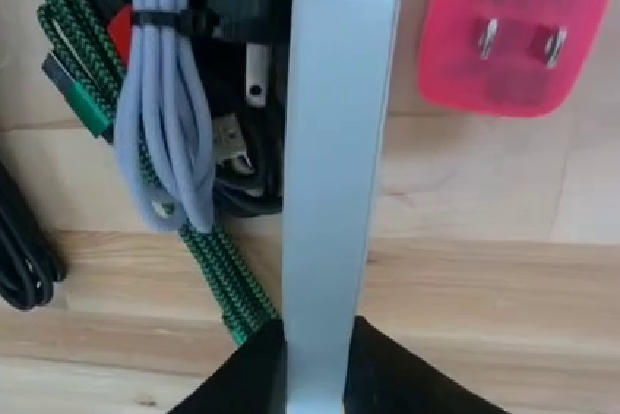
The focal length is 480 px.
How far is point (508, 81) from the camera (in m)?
0.104
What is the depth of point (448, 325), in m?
0.185
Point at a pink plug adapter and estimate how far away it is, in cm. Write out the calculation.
Location: (515, 50)
Endpoints: (418, 54), (588, 54)
Apparent size = 588 - 418 = 170 px
Physical size ≈ 3.5 cm
Depth = focal length × physical size / apparent size = 480 × 3.5 / 170 = 9.9 cm
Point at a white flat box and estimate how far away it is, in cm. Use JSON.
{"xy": [337, 166], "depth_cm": 7.9}
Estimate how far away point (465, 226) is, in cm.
16.4
